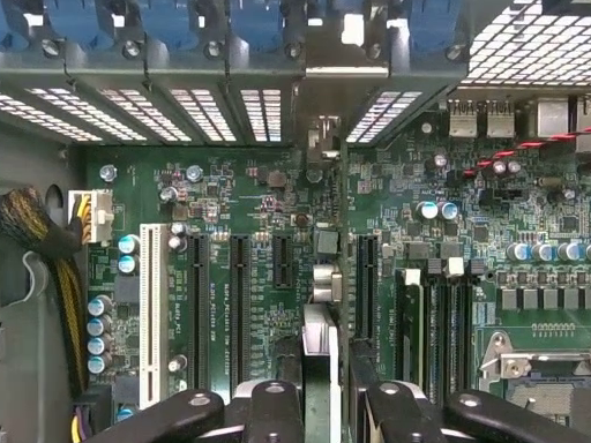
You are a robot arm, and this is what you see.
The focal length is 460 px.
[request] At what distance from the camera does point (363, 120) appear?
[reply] 0.168 metres
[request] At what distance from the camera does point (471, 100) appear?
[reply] 0.208 metres
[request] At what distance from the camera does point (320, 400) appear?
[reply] 0.134 metres
